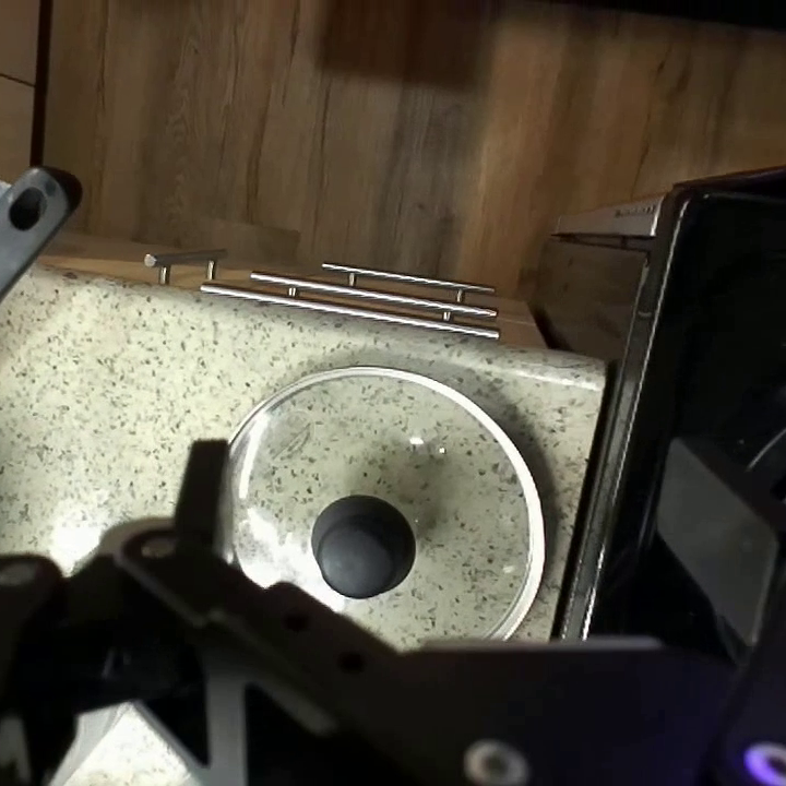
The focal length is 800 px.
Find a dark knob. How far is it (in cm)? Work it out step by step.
Pixel: (364, 536)
Opposite edges: (344, 498), (383, 592)
Span in pixels = sqrt((383 - 344)^2 + (592 - 498)^2) = 102 px
True span: about 5.3 cm
Depth = focal length * true span / span in pixels = 800 * 5.3 / 102 = 41.6 cm
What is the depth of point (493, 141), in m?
1.214
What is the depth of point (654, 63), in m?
1.139
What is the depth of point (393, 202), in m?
1.269
